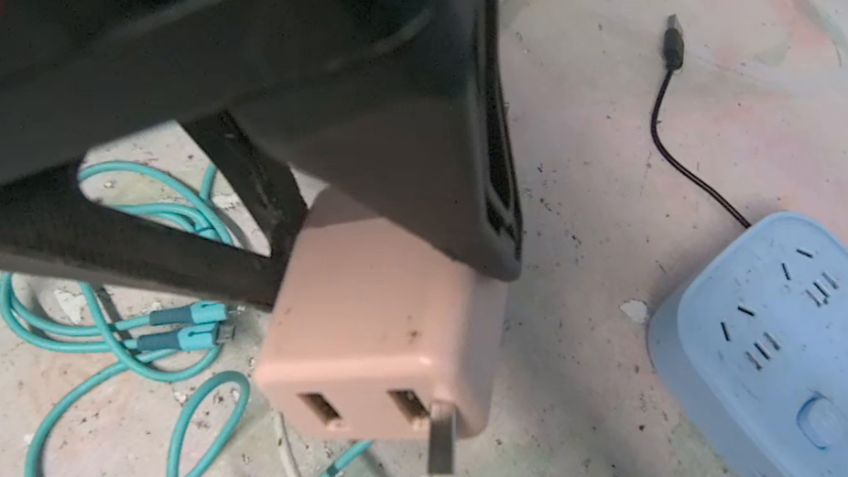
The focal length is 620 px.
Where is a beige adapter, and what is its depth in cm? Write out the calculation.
Location: (382, 341)
Opposite edges: (278, 298), (495, 369)
Span in the image = sqrt((495 - 278)^2 + (369 - 298)^2) = 228 px
Actual span ≈ 4.0 cm
Distance = focal length * actual span / span in the image = 620 * 4.0 / 228 = 10.9 cm
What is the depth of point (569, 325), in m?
0.272
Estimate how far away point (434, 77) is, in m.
0.053
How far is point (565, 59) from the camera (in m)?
0.330
